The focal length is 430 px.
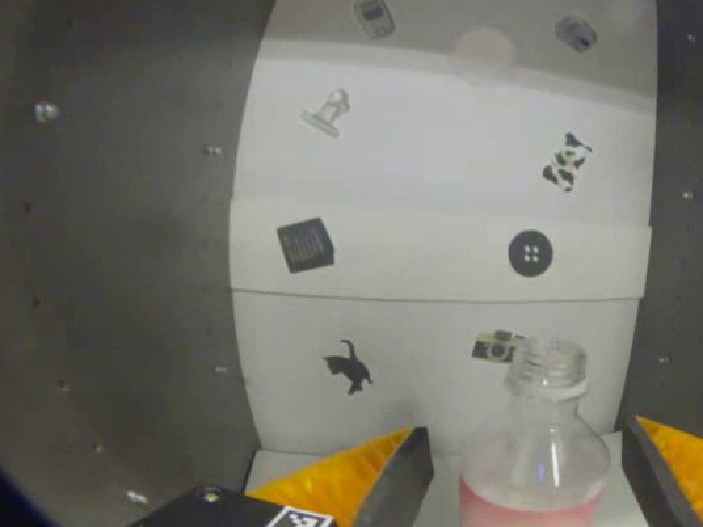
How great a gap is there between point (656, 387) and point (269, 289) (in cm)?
35.5

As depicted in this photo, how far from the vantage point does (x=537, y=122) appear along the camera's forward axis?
309mm

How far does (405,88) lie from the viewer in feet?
1.018

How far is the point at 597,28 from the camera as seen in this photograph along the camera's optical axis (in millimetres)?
292

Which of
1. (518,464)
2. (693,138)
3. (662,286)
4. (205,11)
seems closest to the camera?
(518,464)

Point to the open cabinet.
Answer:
(122, 240)

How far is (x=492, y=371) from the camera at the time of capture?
34.5cm

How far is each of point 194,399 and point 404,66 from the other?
12.59 inches

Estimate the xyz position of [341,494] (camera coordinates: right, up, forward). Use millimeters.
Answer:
(-11, -79, 112)

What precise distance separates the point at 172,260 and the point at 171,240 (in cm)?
1.3

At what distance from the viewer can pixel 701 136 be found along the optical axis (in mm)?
236

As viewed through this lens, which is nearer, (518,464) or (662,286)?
(518,464)

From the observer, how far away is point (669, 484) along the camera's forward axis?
0.260ft

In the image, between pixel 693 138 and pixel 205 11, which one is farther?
pixel 693 138

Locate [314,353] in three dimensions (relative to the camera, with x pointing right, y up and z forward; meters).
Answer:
(-0.035, -0.084, 0.346)

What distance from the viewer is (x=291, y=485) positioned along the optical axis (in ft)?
0.381

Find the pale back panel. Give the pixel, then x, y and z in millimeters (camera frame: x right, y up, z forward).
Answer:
[450,173], at (77, 81, 318)

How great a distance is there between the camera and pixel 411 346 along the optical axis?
343mm

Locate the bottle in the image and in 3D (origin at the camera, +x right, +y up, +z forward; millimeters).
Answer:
(533, 488), at (57, -100, 128)

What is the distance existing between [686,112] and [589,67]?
0.105m
